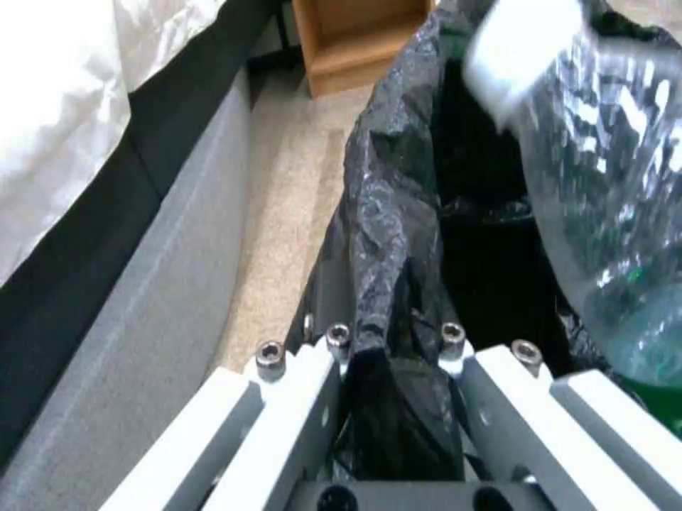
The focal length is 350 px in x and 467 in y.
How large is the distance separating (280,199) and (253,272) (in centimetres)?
18.5

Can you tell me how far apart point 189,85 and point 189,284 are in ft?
0.890

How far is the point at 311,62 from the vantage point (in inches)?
42.48

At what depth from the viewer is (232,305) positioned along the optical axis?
62.5cm

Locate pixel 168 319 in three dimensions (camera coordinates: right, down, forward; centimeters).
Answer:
(-22.8, 6.4, 45.8)

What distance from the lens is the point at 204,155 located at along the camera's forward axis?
61.0 centimetres

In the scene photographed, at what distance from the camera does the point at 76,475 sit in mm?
333

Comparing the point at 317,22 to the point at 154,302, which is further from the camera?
the point at 317,22

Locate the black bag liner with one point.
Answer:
(386, 233)

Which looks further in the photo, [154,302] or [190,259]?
[190,259]

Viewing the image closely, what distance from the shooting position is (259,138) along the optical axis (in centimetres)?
101.9

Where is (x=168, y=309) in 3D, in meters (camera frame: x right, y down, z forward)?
(-0.228, 0.054, 0.459)

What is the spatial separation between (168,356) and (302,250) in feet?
0.945

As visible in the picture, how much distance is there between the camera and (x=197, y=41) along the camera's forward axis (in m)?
0.628

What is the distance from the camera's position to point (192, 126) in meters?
0.606

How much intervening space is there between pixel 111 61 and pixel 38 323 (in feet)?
0.662

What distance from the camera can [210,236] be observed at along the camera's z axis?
573mm

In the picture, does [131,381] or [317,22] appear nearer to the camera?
[131,381]
